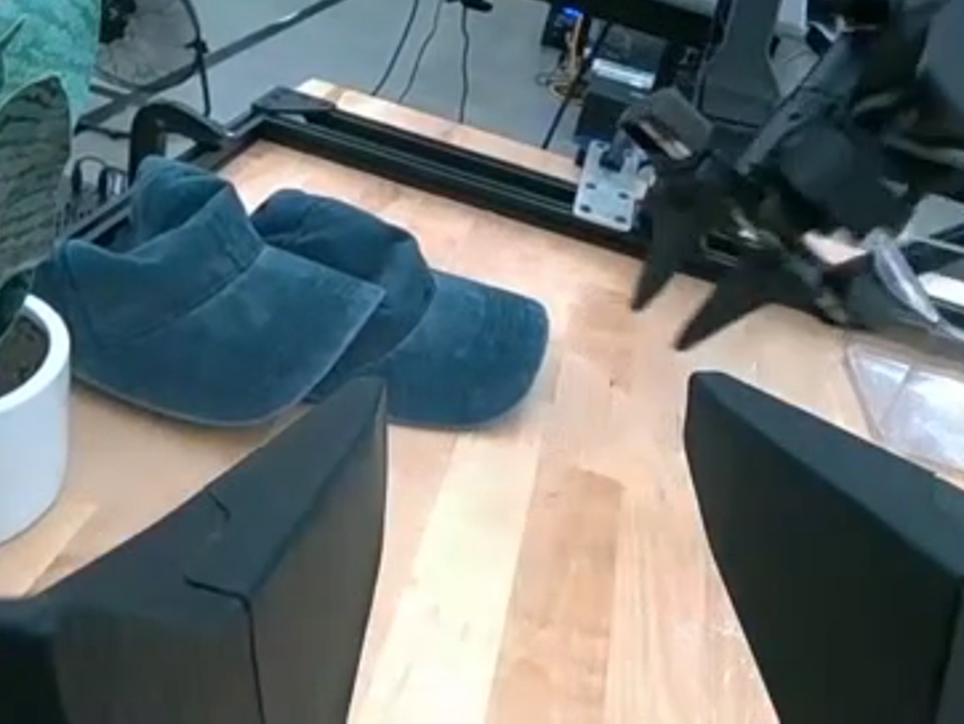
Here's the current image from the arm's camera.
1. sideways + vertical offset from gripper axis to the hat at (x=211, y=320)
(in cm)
Left by 13 cm; down by 13 cm.
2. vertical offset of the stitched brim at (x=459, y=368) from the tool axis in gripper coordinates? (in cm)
Down by 17 cm.
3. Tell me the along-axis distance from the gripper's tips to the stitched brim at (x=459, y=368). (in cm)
Around 34 cm.
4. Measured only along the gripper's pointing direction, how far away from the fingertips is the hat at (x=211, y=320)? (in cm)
Around 31 cm.
